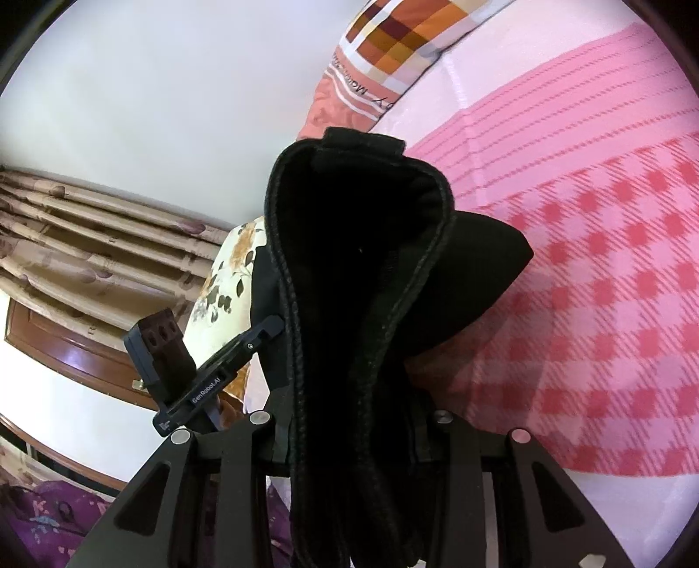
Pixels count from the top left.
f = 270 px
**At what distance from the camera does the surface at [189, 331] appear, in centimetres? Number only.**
88.9

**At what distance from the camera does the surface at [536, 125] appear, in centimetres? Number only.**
12.6

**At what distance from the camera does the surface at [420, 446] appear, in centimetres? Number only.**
6.8

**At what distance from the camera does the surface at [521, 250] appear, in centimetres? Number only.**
9.6

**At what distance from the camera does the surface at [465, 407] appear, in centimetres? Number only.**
13.7

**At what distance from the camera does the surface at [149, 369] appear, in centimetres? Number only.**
19.0

